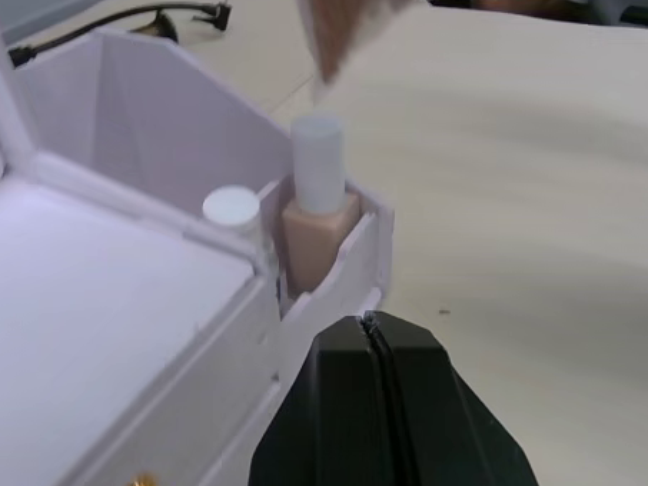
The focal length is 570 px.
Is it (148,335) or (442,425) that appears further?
(148,335)

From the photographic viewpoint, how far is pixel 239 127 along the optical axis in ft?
1.04

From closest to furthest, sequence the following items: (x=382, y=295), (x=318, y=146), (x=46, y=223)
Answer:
(x=46, y=223), (x=318, y=146), (x=382, y=295)

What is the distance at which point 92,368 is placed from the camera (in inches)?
6.39

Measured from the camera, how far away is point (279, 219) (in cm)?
28.4

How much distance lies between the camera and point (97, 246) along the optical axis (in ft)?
0.67

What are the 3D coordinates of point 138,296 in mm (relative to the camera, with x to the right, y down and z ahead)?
(-62, 18, 184)

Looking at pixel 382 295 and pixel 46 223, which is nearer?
pixel 46 223

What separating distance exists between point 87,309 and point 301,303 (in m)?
0.10

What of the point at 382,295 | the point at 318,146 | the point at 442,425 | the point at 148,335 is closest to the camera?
the point at 442,425

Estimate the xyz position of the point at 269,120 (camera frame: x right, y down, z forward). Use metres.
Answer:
(-0.030, -0.065, 0.306)

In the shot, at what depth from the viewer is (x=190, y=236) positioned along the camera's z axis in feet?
0.68

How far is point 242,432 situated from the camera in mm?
223

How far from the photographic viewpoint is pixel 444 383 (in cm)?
7.1

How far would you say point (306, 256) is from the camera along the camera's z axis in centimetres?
29.7

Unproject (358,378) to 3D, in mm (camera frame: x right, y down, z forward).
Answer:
(4, 18, 72)

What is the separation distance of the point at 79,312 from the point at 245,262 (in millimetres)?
57

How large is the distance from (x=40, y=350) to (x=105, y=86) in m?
0.21

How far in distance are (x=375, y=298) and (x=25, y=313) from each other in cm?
20.0

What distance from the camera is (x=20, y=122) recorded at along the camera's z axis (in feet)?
0.72

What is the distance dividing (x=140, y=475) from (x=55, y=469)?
0.110 feet

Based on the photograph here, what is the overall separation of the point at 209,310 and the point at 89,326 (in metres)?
0.04

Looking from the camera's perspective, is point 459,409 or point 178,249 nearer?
point 459,409
